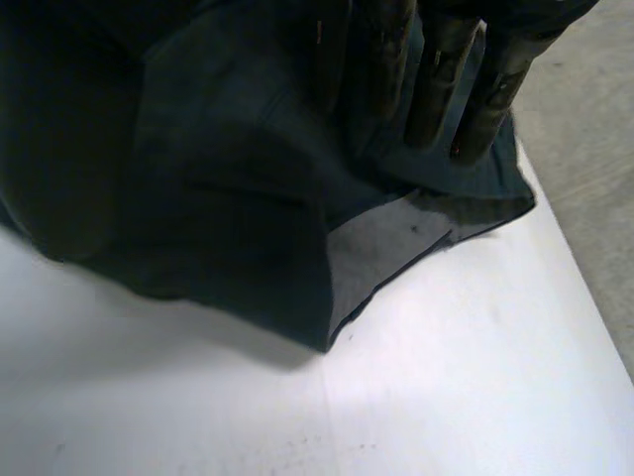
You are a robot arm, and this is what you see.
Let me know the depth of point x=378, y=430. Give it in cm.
18.4 cm
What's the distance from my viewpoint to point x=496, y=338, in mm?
297 mm
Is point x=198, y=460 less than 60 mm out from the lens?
No
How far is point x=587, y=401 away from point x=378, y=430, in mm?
310 mm
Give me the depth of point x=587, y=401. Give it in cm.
37.5 cm
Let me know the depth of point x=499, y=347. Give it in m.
0.295 m
